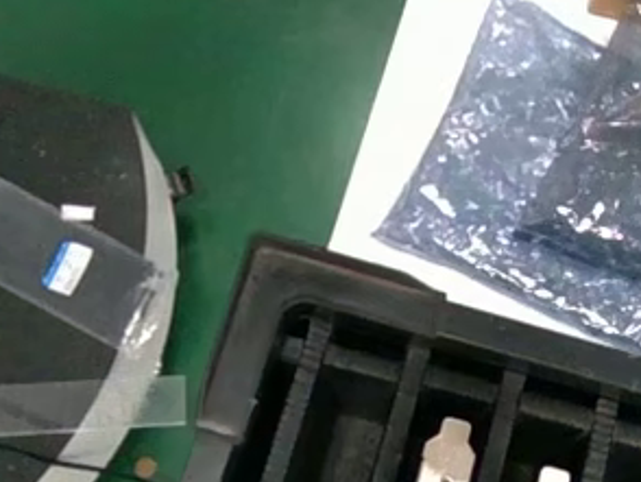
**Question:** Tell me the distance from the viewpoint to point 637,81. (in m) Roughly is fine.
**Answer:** 0.50 meters

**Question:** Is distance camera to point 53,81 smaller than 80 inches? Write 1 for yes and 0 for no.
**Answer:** 1

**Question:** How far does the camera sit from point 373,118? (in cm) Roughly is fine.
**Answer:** 51 centimeters

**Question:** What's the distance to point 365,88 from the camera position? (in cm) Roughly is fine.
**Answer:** 131 centimeters

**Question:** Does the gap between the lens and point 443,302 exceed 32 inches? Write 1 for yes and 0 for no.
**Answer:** 0

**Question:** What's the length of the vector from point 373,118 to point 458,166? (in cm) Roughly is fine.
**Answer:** 6 centimeters

